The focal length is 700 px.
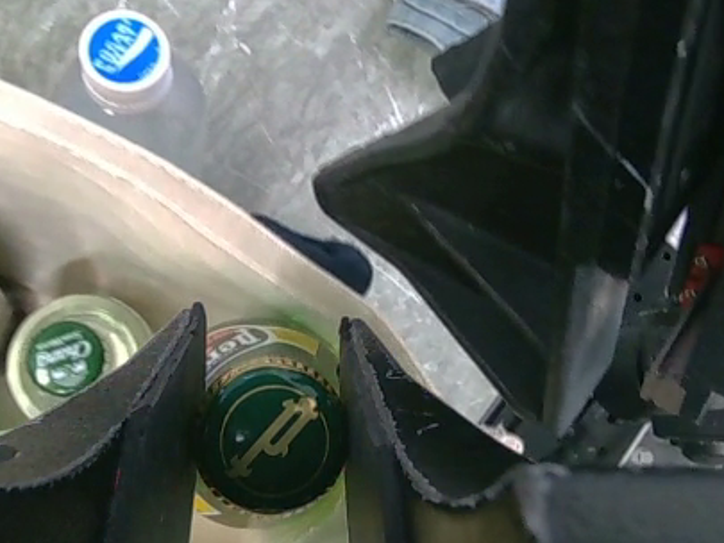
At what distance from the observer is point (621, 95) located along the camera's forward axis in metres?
0.073

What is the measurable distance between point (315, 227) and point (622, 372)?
0.209 metres

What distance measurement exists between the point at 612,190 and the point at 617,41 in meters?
0.020

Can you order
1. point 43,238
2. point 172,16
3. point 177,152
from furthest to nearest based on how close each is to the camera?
point 172,16 → point 43,238 → point 177,152

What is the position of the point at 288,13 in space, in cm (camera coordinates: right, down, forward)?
(-5.1, -17.8, 47.3)

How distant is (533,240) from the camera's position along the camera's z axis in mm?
126

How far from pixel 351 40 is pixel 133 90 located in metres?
0.282

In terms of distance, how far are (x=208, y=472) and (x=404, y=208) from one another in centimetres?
6.7

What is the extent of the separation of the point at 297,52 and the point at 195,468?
1.262 feet

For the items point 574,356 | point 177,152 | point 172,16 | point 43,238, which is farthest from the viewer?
point 172,16

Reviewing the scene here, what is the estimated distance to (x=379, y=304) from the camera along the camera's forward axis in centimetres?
45.8

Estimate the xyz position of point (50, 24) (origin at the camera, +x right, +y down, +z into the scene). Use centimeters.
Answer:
(-19.9, -15.8, 42.6)

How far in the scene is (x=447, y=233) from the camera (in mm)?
139

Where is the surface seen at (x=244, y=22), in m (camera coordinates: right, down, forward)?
(-0.080, -0.169, 0.462)

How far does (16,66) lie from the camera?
0.416 meters

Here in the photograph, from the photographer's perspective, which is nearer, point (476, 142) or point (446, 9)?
point (476, 142)

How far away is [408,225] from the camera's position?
0.505 ft

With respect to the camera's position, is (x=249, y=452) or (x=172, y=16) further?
(x=172, y=16)

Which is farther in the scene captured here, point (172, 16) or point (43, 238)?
point (172, 16)

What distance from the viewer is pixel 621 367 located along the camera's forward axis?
0.442m

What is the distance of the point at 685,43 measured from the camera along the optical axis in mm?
65

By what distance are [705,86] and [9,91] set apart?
169mm

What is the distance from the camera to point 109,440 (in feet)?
0.262
